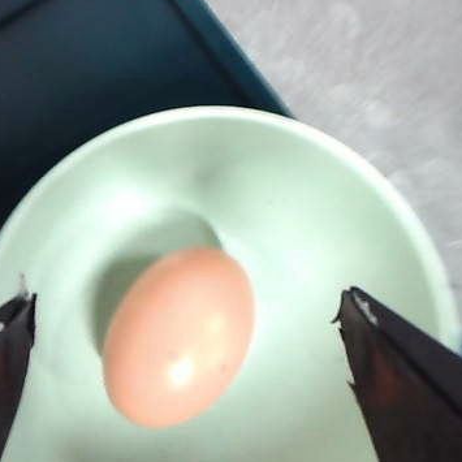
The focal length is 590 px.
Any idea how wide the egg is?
46 millimeters.

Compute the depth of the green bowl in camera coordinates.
206 millimeters.

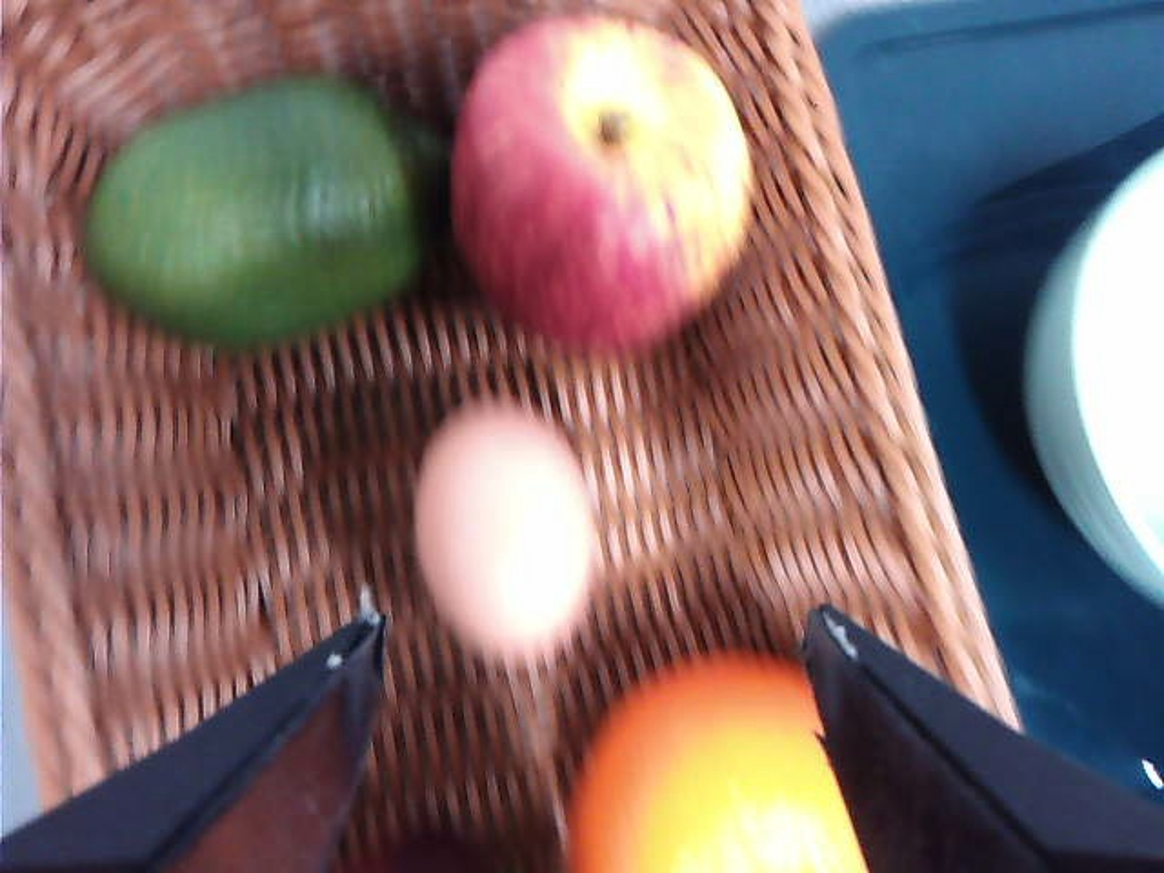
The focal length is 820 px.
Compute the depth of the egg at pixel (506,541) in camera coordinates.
189 millimeters.

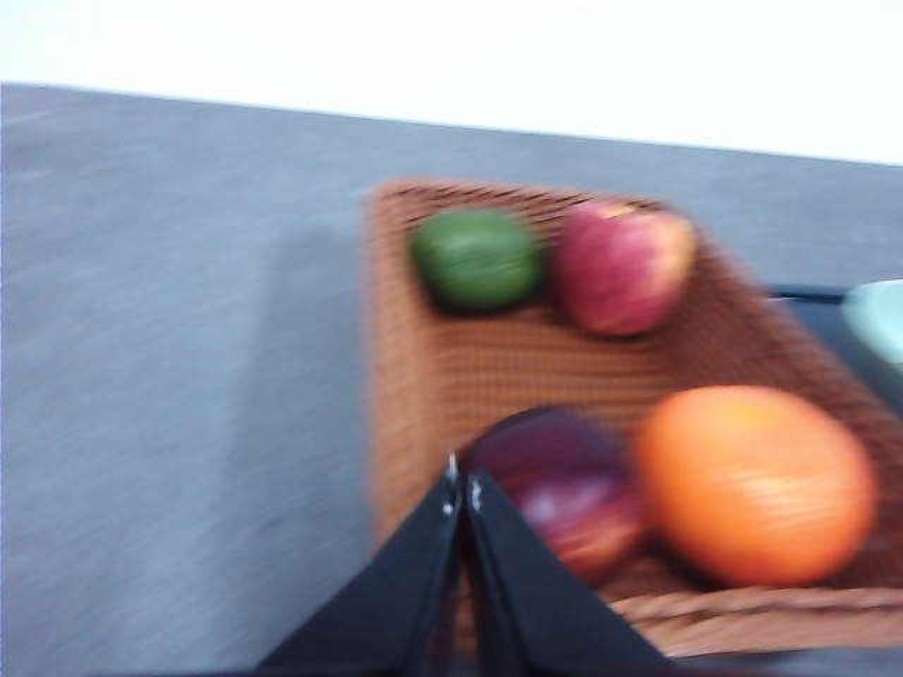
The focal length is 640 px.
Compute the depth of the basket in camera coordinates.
320 millimeters.

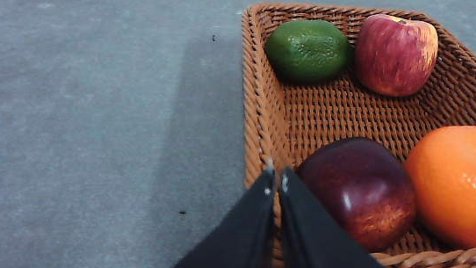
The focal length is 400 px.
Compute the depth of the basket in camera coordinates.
329 millimeters.

